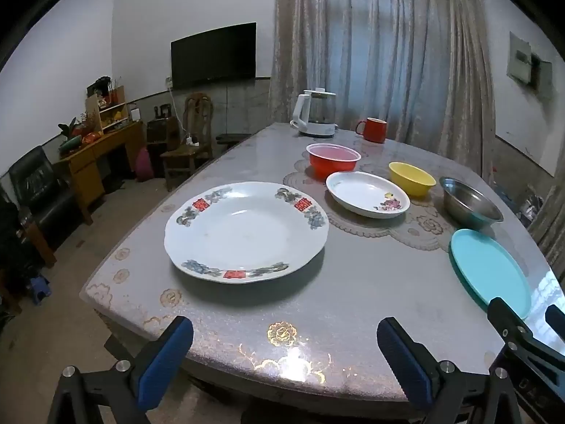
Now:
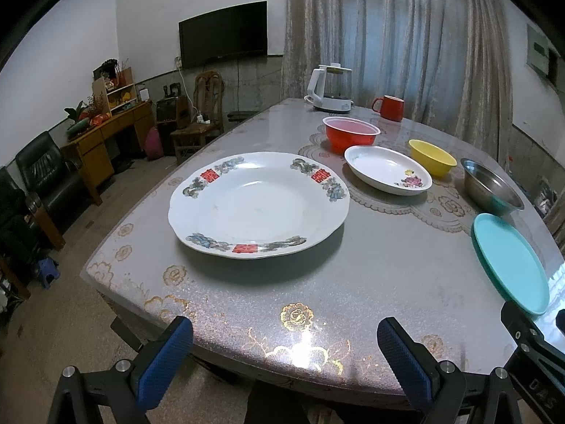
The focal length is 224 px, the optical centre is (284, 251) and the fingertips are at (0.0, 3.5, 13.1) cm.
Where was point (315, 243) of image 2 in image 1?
[297, 268]
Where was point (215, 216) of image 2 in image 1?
[206, 243]
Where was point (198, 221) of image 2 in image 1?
[191, 248]
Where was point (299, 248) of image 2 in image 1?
[282, 273]
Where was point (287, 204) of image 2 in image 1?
[272, 232]
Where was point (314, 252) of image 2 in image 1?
[296, 276]
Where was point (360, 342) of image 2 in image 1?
[341, 355]
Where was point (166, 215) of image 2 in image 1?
[161, 242]
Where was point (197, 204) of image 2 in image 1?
[190, 233]
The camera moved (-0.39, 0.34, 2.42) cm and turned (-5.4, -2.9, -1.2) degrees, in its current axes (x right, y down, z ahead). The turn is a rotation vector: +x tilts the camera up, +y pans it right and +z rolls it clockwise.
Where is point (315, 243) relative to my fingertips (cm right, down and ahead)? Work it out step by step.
Same point in image 1: (297, 268)
Lens distortion: small
Corrected for the turn = (297, 268) rotated by (5.4, 2.9, 1.2) degrees = (308, 247)
Disparity in x = 308 - 315 = -7 px, too small to triangulate
Estimated depth: about 18.3 cm
Right of the camera = (x - centre x) * depth / focal length = (315 - 284) * 18.3 / 224 = 2.5 cm
Down from the camera = (y - centre y) * depth / focal length = (243 - 251) * 18.3 / 224 = -0.7 cm
From the fingertips = (right, down, depth) - fingertips = (2.5, -0.7, 18.3) - (0.0, 3.5, 13.1) = (2.5, -4.2, 5.2) cm
Between the fingers? no
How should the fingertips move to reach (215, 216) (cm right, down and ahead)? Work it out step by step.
Same point in image 1: (206, 243)
Lens distortion: small
Corrected for the turn = (206, 243) rotated by (5.4, 2.9, 1.2) degrees = (218, 221)
Disparity in y = 221 - 216 = 5 px, too small to triangulate
Estimated depth: about 25.4 cm
Right of the camera: about -8.2 cm
Down from the camera: about -4.2 cm
From the fingertips = (right, down, depth) - fingertips = (-8.2, -4.2, 25.4) - (0.0, 3.5, 13.1) = (-8.2, -7.7, 12.3) cm
Between the fingers? no
